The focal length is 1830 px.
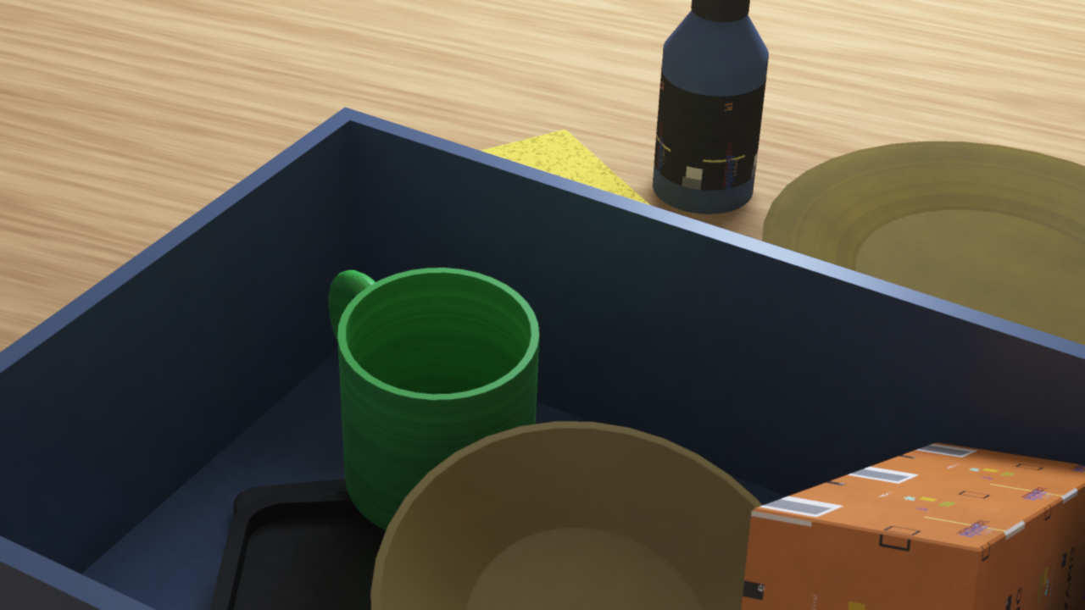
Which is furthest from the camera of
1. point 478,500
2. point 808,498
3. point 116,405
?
point 116,405

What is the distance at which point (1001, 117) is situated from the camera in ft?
3.550

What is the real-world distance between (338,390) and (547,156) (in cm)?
18.6

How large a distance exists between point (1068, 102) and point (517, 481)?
1.903 feet

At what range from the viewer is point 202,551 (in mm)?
751

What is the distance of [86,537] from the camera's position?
2.407ft

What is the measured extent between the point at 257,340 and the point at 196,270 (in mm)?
67

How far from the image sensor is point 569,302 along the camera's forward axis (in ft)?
2.623

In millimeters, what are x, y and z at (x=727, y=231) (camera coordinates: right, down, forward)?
(76, -30, 747)

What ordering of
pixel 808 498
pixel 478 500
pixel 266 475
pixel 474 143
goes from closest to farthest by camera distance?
pixel 808 498 → pixel 478 500 → pixel 266 475 → pixel 474 143

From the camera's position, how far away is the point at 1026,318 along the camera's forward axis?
90.6 cm

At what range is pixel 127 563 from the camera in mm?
744

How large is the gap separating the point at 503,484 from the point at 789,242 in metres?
0.329

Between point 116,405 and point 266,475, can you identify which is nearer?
point 116,405

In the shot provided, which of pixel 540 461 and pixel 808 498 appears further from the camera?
pixel 540 461

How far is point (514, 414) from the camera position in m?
0.701

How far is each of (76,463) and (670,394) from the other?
25.2cm

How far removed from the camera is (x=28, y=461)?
68.5cm

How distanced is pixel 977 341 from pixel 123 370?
1.092ft

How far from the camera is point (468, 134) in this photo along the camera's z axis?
1.045m

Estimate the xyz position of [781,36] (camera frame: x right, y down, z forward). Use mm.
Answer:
(151, -170, 1159)

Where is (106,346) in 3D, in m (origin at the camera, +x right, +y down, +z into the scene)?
(-0.168, 0.016, 0.705)

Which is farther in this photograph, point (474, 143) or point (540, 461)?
point (474, 143)
